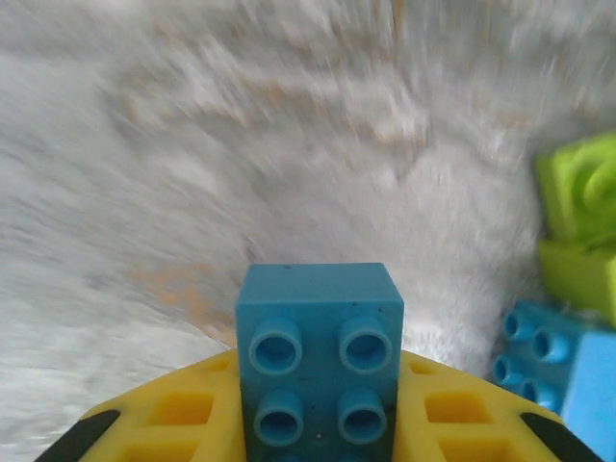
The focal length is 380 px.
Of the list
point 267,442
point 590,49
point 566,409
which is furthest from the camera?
point 590,49

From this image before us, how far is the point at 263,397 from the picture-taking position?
72 millimetres

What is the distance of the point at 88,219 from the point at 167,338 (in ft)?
0.16

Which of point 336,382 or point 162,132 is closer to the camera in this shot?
point 336,382

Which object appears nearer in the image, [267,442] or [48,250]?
[267,442]

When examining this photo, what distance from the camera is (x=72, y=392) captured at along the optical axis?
12.9cm

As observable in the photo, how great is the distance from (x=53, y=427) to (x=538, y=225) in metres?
0.18

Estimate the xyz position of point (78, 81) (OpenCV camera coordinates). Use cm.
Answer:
(-7.4, -4.8, 11.8)

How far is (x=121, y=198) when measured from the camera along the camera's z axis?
4.84 inches

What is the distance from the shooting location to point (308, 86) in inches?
4.80

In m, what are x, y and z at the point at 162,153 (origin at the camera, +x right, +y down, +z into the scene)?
(-0.049, -0.025, 0.122)

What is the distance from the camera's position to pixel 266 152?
124 millimetres

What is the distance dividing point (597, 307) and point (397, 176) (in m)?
0.07

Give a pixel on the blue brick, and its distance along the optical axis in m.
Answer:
(320, 346), 0.070 m

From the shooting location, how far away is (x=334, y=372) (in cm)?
7.2

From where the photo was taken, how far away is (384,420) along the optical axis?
0.232 ft

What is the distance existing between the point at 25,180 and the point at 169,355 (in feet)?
0.24

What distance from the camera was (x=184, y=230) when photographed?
12.5 centimetres
